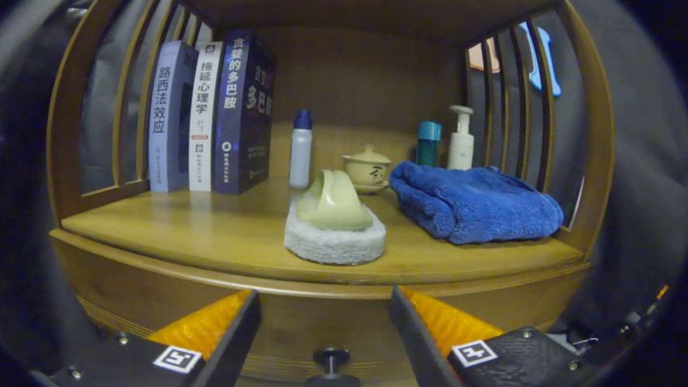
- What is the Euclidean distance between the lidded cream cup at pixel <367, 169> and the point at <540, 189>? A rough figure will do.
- 26 centimetres.
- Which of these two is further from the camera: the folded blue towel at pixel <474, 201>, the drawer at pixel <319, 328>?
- The folded blue towel.
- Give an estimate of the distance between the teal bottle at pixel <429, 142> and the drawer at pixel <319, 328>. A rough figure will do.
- 38 centimetres.
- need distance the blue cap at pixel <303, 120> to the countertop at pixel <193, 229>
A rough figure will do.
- 26 centimetres.
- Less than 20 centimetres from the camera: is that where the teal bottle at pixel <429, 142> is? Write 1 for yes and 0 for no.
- 0
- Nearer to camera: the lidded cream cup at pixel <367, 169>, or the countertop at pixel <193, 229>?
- The countertop.
